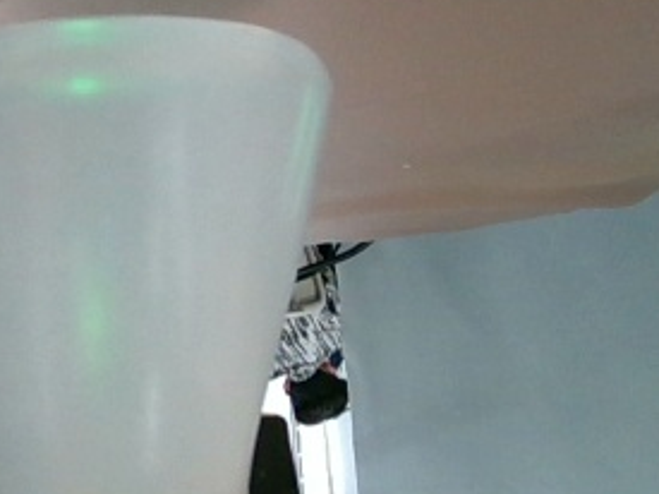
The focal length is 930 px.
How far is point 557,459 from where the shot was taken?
5.978 feet

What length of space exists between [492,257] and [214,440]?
1825 mm

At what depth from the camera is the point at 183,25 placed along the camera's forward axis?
11.5cm

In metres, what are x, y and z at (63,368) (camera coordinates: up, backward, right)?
(-0.016, -0.119, -0.034)

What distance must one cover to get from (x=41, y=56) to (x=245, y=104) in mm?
27

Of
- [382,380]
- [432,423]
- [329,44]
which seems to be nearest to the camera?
[329,44]

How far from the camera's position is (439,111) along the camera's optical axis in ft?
1.336

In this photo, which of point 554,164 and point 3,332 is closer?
point 3,332

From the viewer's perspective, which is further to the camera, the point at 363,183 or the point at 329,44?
the point at 363,183

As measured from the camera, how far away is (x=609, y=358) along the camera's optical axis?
1709 mm

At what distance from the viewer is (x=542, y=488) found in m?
1.855

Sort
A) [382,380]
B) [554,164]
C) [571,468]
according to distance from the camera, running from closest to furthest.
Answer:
1. [554,164]
2. [571,468]
3. [382,380]

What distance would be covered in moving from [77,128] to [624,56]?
26.4 centimetres

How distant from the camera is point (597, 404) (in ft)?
5.693

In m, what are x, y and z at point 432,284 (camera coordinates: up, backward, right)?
(-0.074, -2.075, 0.214)

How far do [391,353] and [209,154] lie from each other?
2.113 meters

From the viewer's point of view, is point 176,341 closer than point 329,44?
Yes

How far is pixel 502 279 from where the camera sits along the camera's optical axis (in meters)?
1.904

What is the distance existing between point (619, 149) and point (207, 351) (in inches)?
20.44

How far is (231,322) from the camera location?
0.123m

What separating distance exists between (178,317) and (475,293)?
1.872 metres

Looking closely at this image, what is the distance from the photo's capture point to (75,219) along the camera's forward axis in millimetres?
115

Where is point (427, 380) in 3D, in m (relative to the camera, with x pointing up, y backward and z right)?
(-0.280, -2.110, 0.203)
